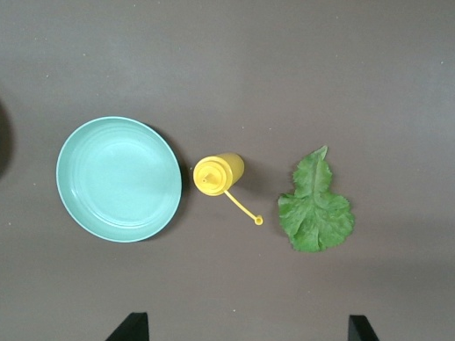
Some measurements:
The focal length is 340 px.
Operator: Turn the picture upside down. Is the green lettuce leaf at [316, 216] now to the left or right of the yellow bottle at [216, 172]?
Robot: left
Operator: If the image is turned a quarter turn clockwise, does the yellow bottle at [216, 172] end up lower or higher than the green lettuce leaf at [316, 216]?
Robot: higher
